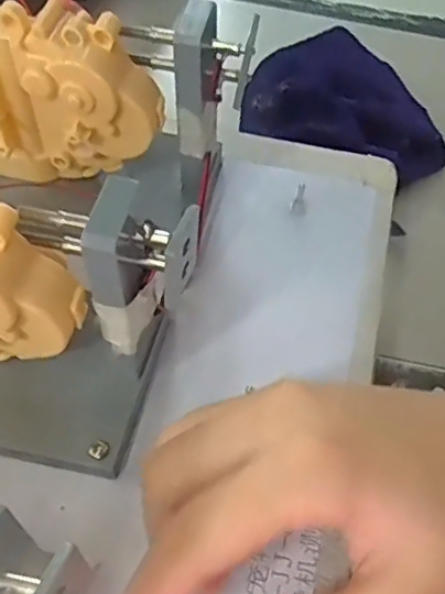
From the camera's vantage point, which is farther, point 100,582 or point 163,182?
point 163,182

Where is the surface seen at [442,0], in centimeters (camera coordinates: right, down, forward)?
(21.2, -28.3, 63.7)

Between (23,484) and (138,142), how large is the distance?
0.442 feet

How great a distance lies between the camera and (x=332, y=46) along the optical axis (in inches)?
18.61

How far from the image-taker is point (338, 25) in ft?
1.65

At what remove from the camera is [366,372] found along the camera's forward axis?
25.3 cm

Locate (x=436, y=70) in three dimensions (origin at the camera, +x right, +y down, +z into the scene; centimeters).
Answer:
(15.8, -16.5, 48.4)

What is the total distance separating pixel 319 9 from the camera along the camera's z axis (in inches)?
20.93

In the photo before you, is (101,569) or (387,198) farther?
(387,198)

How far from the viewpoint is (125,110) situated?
252 mm

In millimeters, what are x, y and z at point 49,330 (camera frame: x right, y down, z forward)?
(-51, 10, 198)

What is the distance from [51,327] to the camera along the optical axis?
19.8 centimetres

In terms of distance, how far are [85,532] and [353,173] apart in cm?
20.3

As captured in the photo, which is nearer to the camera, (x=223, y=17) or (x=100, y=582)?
(x=100, y=582)

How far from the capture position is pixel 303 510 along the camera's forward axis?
16.6 cm

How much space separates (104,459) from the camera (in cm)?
22.2

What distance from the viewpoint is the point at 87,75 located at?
24.0cm

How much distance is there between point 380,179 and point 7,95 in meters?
0.17

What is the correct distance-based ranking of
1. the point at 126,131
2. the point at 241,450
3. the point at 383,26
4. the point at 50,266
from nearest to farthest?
the point at 241,450
the point at 50,266
the point at 126,131
the point at 383,26

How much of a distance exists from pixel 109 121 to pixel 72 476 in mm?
131

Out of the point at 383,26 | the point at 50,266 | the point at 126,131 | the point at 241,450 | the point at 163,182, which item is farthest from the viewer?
the point at 383,26

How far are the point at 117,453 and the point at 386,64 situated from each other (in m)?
0.37

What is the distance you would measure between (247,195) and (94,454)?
0.482 ft
